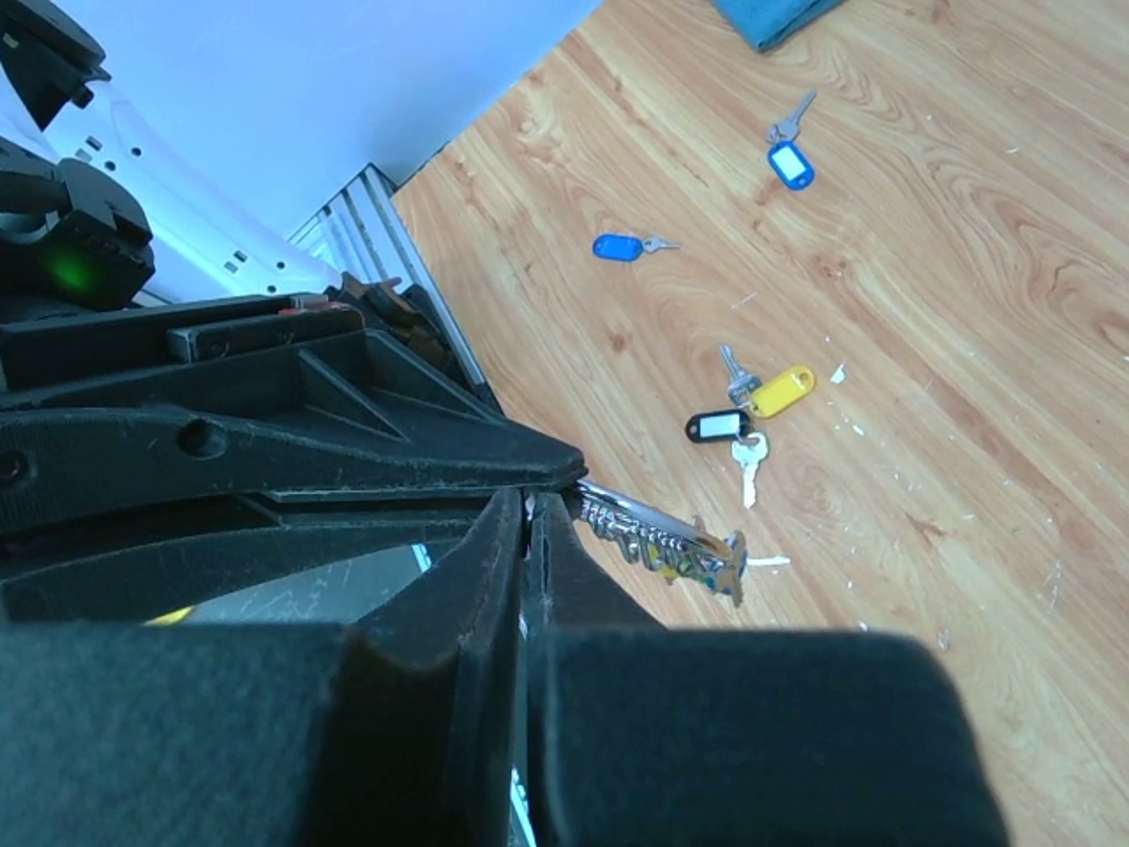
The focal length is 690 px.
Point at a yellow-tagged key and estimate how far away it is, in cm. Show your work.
Pixel: (794, 383)
Opposite edges: (751, 410), (813, 372)
Apparent size = √((813 − 751)² + (410 − 372)²) = 73 px
Real size ≈ 4.9 cm
Depth = focal length × real size / apparent size = 690 × 4.9 / 73 = 46.3 cm
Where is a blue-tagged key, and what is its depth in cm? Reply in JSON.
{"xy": [618, 247], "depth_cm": 59.2}
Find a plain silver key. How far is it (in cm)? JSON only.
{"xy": [785, 131], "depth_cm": 55.1}
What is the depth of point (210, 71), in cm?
65.5
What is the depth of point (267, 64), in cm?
67.2
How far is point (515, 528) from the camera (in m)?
0.119
